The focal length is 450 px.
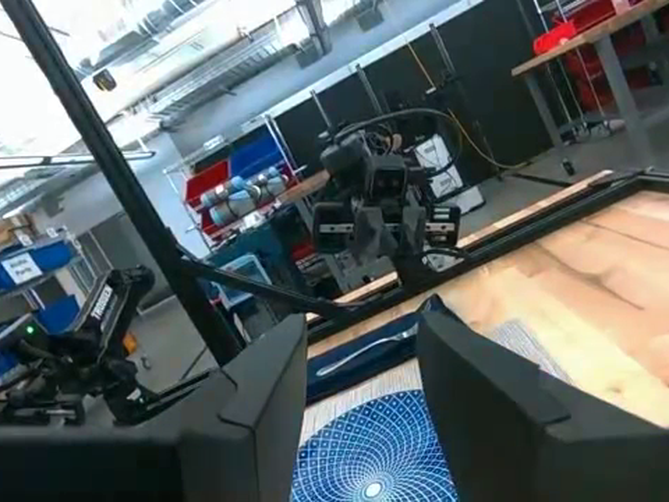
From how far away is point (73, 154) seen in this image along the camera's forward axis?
4.766m

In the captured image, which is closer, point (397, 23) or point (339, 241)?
point (339, 241)

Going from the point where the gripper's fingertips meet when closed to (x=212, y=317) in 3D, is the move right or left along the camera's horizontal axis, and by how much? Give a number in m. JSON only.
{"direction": "left", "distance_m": 0.216}

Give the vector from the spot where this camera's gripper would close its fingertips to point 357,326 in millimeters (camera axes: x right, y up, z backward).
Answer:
(30, -104, -627)

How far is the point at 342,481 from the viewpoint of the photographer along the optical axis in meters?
0.394

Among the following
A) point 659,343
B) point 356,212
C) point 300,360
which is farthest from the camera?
point 356,212

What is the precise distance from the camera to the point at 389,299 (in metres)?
0.742

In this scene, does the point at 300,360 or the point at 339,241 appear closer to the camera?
the point at 300,360

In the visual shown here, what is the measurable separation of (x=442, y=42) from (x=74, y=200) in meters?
4.291

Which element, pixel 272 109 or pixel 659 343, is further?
pixel 272 109

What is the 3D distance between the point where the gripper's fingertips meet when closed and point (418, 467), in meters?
0.305

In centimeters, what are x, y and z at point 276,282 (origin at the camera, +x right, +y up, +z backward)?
(-34.6, -18.8, -267.7)

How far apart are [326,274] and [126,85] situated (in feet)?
10.250

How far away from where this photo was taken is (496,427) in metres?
0.069

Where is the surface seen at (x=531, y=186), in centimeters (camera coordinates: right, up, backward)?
(163.3, 53.6, -380.3)

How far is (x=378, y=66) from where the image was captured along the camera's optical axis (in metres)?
4.539

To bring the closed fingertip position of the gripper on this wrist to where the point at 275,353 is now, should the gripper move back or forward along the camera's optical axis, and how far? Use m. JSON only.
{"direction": "back", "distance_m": 0.030}

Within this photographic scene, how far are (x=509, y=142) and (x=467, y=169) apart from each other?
1.502ft

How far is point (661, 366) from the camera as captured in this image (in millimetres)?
355

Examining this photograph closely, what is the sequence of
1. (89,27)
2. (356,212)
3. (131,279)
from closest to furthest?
(356,212)
(131,279)
(89,27)

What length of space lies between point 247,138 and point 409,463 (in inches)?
182.83

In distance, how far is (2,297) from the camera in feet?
11.300

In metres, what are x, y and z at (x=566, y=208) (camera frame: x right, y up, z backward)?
(0.366, 0.067, -0.725)

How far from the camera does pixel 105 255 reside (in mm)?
4992

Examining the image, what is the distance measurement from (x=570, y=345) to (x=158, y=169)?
5412mm

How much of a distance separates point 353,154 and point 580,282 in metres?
0.319

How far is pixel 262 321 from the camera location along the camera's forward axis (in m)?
2.877
